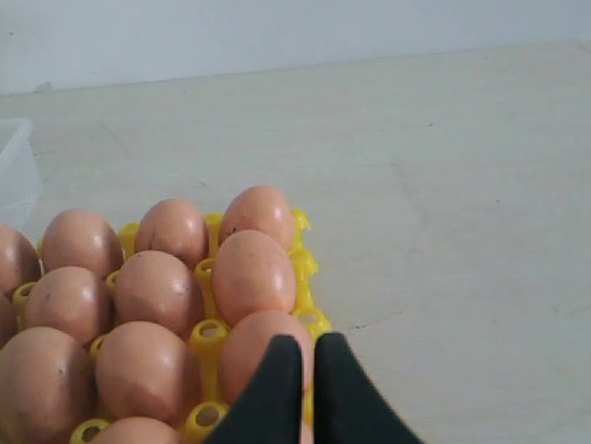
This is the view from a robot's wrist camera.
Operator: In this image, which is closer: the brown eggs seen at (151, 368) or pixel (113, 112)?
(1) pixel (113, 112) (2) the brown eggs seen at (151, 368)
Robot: 2
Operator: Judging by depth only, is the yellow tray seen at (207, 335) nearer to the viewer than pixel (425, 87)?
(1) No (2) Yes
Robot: 2
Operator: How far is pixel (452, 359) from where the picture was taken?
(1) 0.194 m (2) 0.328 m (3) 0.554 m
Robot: 2
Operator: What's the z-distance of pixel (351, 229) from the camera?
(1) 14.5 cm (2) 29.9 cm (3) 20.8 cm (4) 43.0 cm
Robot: 4
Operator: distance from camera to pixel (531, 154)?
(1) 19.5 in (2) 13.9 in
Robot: 1
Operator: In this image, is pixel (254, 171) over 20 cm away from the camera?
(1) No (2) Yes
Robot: 2
